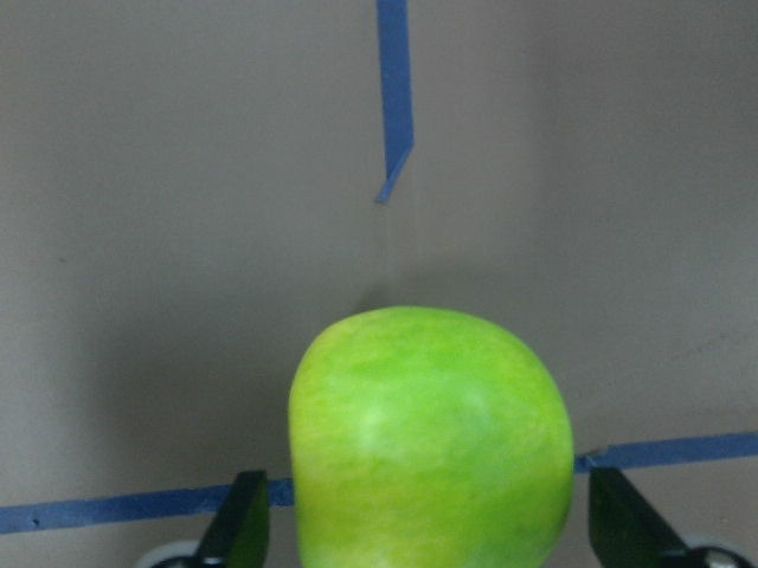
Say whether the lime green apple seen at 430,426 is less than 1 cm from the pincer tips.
no

